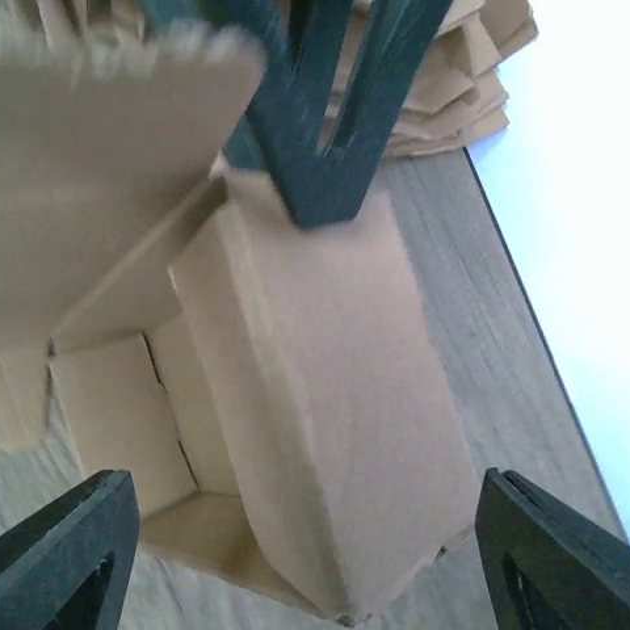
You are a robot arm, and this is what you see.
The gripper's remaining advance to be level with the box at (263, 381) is 1.9 cm.
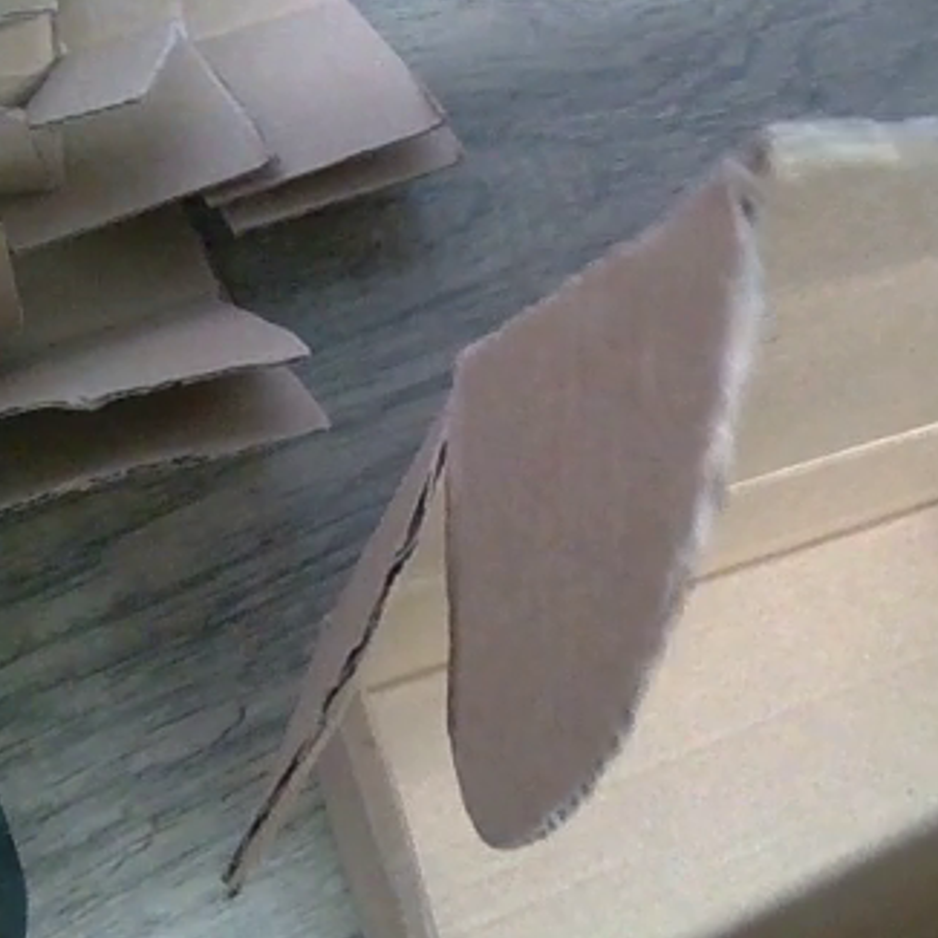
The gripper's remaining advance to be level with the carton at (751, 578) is 14.8 cm.
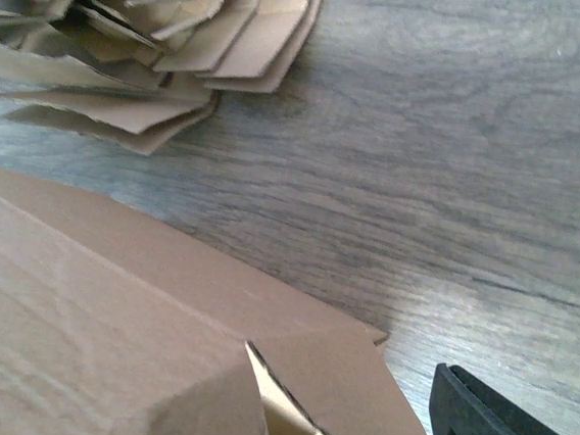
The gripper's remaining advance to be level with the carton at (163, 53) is 23.0 cm.
